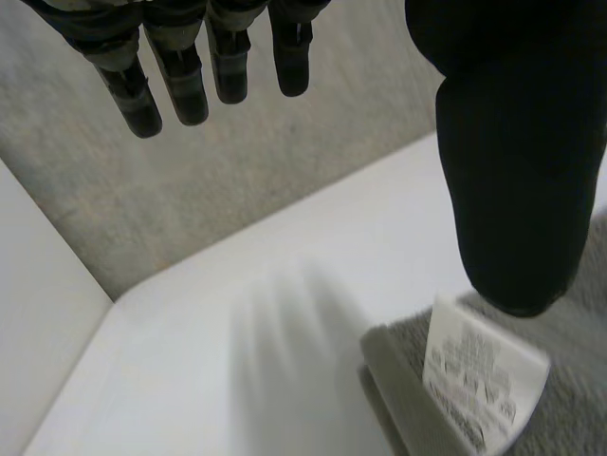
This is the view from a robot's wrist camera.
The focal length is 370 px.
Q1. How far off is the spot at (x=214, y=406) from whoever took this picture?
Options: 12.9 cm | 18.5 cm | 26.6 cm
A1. 26.6 cm

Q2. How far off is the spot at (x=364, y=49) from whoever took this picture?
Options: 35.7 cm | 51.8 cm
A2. 51.8 cm

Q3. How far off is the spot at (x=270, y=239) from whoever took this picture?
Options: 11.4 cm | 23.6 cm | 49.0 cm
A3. 49.0 cm

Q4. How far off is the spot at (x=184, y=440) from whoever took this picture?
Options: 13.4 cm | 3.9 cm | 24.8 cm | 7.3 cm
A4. 24.8 cm

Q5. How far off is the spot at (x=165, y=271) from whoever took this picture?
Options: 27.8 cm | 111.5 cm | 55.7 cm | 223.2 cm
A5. 55.7 cm

